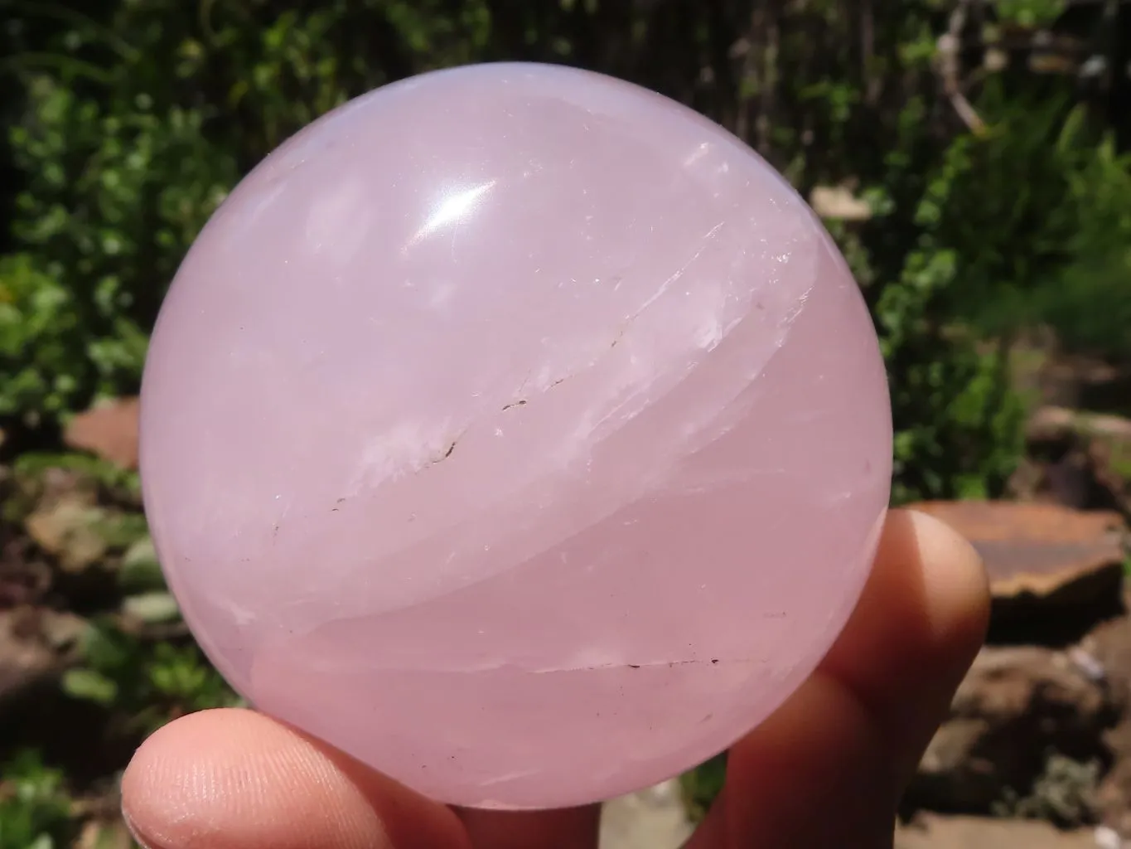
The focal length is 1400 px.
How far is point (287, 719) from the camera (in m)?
0.13
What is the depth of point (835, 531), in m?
0.13
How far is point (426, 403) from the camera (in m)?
0.12
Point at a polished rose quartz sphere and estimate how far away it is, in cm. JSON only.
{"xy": [514, 437], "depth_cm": 11.9}
